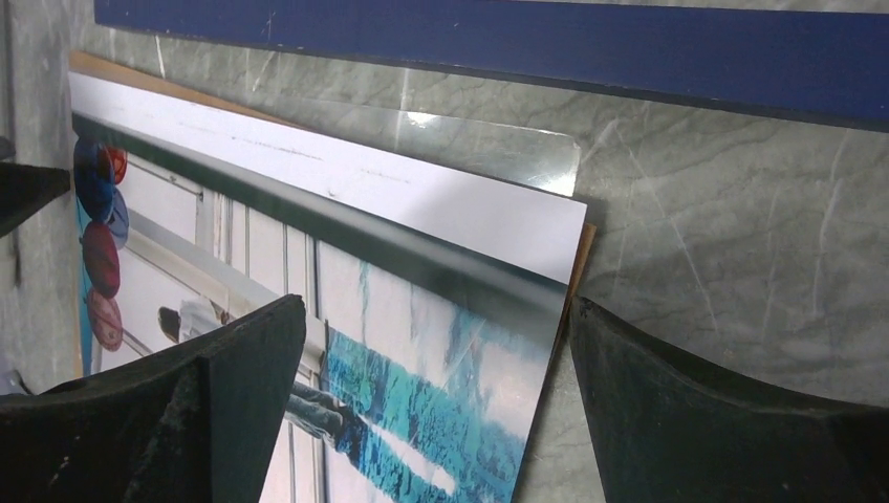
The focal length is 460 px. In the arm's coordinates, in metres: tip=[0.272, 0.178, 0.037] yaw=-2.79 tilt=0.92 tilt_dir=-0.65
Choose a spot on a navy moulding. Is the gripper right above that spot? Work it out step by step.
Navy moulding: pixel (779, 63)
Going straight down, the gripper lands at: (472, 293)
Error right in the picture ≈ 0.087 m
Error up in the picture ≈ 0.067 m
Picture right, in the arm's axes = (cos(yaw), sin(yaw)) = (cos(-2.79), sin(-2.79)) = (-0.939, -0.344)
Picture up, in the arm's axes = (-sin(yaw), cos(yaw)) = (0.344, -0.939)
Move = error right × picture right + error up × picture up = 0.087 × (-0.939, -0.344) + 0.067 × (0.344, -0.939) = (-0.059, -0.093) m
Target = tip + move = (0.272, 0.178) + (-0.059, -0.093) = (0.213, 0.085) m
Length of the move = √((-0.059)² + (-0.093)²) = 0.110 m
Lined up (within 0.02 m)? 0.110 ≥ 0.02, so no
